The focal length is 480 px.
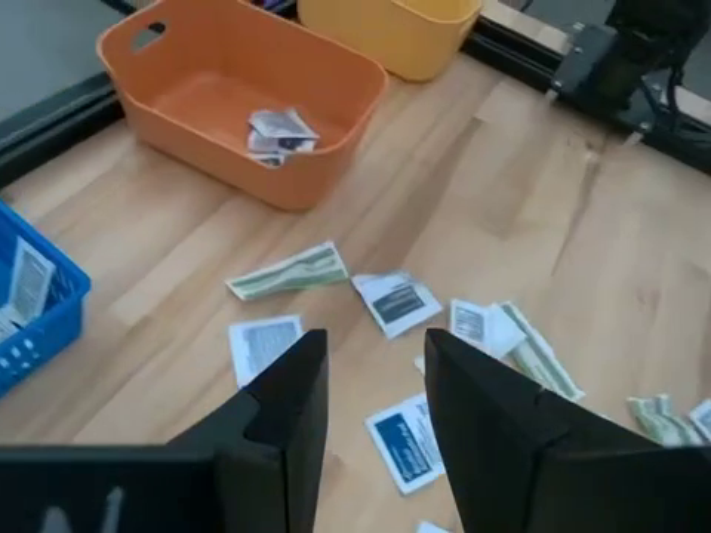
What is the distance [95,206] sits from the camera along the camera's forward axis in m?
0.352

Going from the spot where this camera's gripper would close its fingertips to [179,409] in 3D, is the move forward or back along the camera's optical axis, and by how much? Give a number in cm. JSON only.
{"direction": "forward", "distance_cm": 17.2}

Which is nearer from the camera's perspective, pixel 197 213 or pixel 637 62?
pixel 197 213

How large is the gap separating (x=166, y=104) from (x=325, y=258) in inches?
8.37

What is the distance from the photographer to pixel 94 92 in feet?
1.302

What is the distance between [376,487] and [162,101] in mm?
365

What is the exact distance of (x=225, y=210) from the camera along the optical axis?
1.236 feet

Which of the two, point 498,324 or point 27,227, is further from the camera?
point 498,324

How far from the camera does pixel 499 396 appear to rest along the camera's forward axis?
0.073 m

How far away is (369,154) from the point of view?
0.455m

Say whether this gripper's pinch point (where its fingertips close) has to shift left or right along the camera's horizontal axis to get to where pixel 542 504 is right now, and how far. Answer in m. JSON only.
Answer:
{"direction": "right", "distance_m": 0.017}

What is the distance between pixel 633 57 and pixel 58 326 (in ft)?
1.955

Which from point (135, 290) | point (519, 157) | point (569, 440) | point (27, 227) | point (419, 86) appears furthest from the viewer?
point (419, 86)

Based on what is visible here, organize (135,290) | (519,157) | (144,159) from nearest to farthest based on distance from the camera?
(135,290) < (144,159) < (519,157)

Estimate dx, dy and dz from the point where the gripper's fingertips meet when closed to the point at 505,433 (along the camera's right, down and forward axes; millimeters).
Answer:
(15, 3, -43)

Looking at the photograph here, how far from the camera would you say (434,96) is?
1.758ft

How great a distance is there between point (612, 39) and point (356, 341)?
1.526ft

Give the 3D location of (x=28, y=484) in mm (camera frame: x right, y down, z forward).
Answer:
(-23, 15, 32)

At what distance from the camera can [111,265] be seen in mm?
326

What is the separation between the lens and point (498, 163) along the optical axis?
19.28 inches

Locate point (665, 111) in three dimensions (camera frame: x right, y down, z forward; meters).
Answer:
(0.361, -0.181, 0.570)

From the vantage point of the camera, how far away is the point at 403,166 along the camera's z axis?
17.91 inches

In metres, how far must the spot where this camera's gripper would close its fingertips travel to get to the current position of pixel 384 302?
0.246

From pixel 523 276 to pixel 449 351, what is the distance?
338 mm

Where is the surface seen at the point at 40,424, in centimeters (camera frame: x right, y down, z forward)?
(-17.7, 8.8, 25.9)

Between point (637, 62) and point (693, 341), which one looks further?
point (637, 62)

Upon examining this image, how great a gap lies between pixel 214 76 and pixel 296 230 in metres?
0.194
